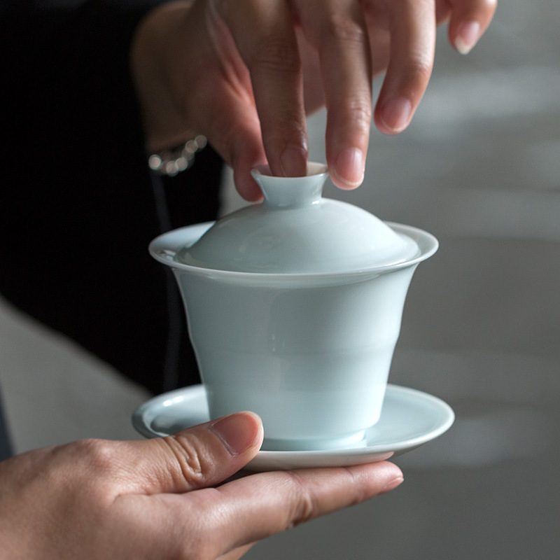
(1) Does the gap between the lens and the porcelain tea bowl seen at (x=297, y=309) exceed 500 mm? Reply YES or NO.
Solution: NO
(2) how far is it the point at (x=5, y=157) to the porcelain saucer seen at (x=379, y=443)
Tell me briefly.
Solution: It comes to 262 mm.
(3) Which is more close to camera, the porcelain saucer seen at (x=379, y=443) or the point at (x=129, y=132)? Tell me briefly.
Solution: The porcelain saucer seen at (x=379, y=443), it seems.
(4) closest to cam between the point at (x=41, y=124) and the celadon gaiwan lid seen at (x=299, y=232)? Tell me briefly.
Solution: Closer: the celadon gaiwan lid seen at (x=299, y=232)
(5) What distance is the point at (x=5, y=157) from the camera at? Tell me briefly.
Solution: Close to 515 mm.
(6) Compute the depth of the point at (x=42, y=51) in camera coordinates. Tell me briefly.
Solution: Roughly 507 mm.
